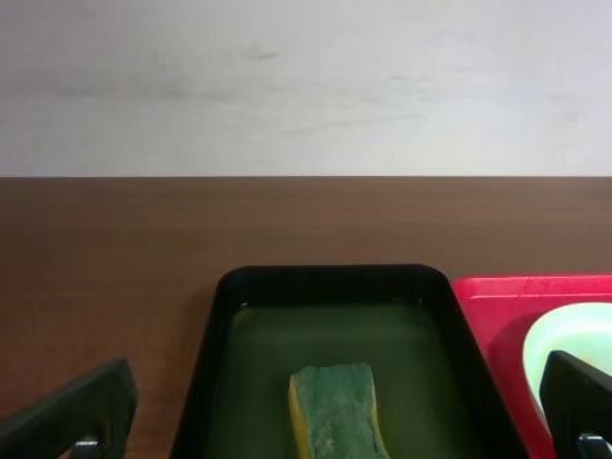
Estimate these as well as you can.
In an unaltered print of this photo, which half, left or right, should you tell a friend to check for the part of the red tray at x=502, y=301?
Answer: Right.
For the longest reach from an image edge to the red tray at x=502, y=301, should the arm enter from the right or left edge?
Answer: Left.
